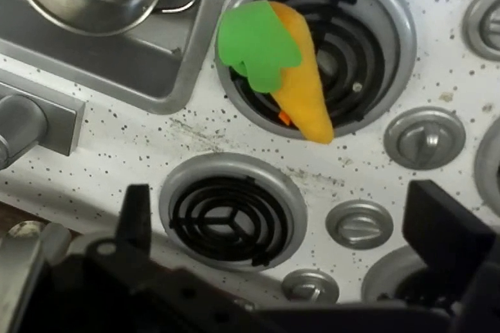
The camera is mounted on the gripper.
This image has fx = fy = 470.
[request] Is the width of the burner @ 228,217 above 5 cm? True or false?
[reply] true
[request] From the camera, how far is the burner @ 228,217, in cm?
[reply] 42.2 cm
